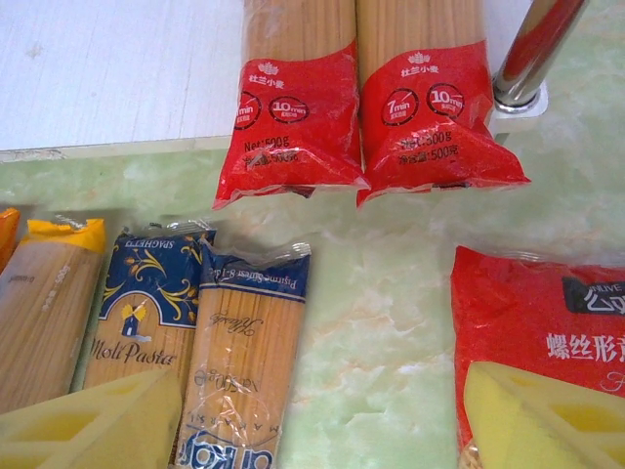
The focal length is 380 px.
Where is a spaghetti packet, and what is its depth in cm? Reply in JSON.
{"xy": [252, 295], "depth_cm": 25.2}
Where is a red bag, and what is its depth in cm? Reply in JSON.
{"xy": [539, 317], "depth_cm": 21.4}
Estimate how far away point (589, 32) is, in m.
0.305
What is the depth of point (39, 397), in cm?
25.2
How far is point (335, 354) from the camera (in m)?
0.263
